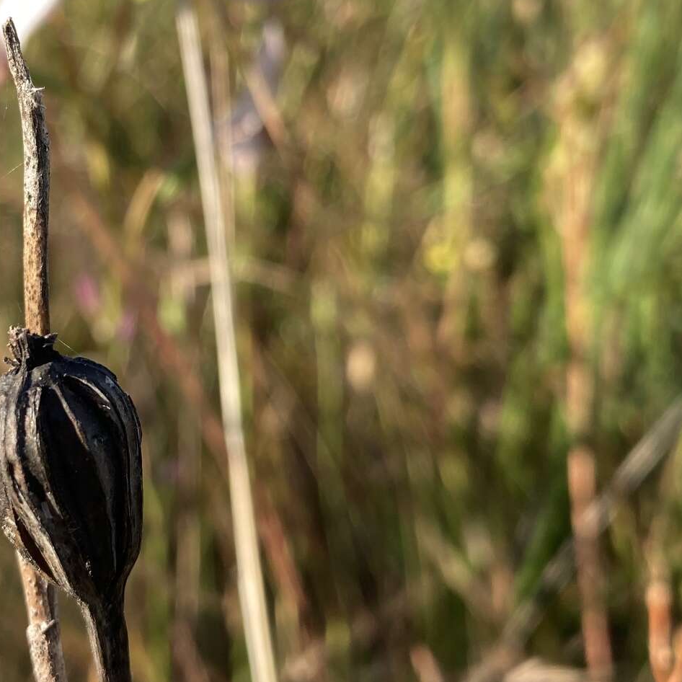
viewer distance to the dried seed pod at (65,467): 10.7cm
